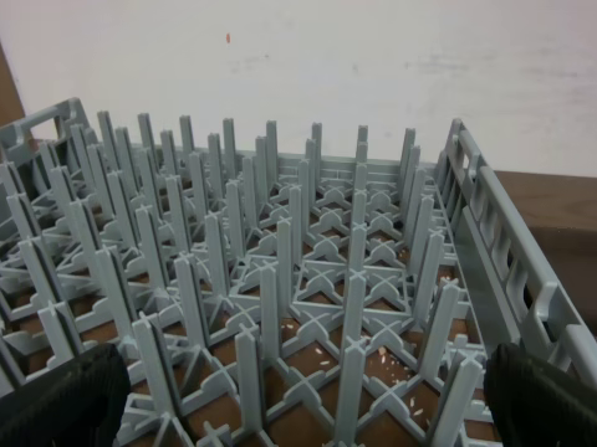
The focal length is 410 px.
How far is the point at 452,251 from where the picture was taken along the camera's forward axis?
388 mm

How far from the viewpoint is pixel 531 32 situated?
0.499 metres

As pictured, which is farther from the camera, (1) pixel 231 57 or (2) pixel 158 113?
(2) pixel 158 113

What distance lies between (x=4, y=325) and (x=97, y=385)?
11.44 inches

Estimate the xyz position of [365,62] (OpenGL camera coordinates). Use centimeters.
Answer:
(9.0, 21.7, -54.3)

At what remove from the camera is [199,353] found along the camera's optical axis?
0.278 metres

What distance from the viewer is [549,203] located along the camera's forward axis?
0.509m

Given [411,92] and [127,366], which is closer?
[127,366]

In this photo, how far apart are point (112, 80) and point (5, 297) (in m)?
0.385

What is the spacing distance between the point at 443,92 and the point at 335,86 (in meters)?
0.148

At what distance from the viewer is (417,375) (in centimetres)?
26.7

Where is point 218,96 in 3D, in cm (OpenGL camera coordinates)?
(-11.7, 18.6, -59.1)

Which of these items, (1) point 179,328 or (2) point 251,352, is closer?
(2) point 251,352

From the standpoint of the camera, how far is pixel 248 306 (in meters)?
0.322

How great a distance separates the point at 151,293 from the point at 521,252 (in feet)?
0.906

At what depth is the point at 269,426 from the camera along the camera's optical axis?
9.55 inches

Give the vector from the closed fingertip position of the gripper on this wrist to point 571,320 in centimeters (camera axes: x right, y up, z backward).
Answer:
(13.7, -1.5, -10.4)

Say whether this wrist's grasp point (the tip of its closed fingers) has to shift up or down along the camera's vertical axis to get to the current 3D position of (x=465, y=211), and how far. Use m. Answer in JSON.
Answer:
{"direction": "up", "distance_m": 0.045}

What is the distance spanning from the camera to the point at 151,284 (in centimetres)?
33.9

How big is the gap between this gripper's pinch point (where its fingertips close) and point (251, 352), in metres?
0.110

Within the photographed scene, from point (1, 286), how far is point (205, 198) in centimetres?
19.7

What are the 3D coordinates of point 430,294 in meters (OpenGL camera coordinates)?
(0.098, -0.053, -0.298)

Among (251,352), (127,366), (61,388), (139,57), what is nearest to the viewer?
(61,388)

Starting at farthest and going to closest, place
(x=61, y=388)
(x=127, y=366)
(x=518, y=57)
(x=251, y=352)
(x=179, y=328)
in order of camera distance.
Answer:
(x=518, y=57), (x=179, y=328), (x=127, y=366), (x=251, y=352), (x=61, y=388)

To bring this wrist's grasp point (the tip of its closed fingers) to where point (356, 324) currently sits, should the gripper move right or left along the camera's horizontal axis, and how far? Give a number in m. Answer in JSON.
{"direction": "right", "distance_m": 0.036}

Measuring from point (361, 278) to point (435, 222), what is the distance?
229mm

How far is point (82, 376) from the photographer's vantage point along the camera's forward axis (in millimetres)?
78
